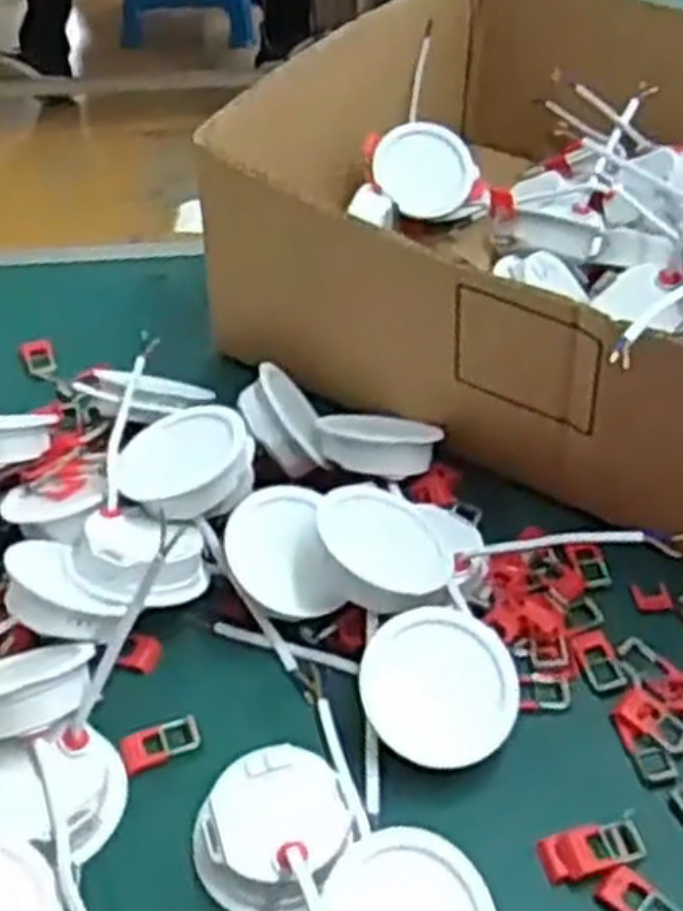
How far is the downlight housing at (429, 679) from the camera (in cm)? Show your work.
Endpoints: (437, 605), (437, 771)
Real size: about 7.8 cm
Size in pixels = 771 - 605 = 166 px
Focal length: about 1120 px
Distance = focal length * real size / size in pixels = 1120 * 7.8 / 166 = 52.6 cm
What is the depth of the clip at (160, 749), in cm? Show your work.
Endpoints: (122, 759), (199, 729)
Real size: about 3.9 cm
Size in pixels = sqrt((199 - 122)^2 + (759 - 729)^2) = 83 px
Distance = focal length * real size / size in pixels = 1120 * 3.9 / 83 = 52.6 cm
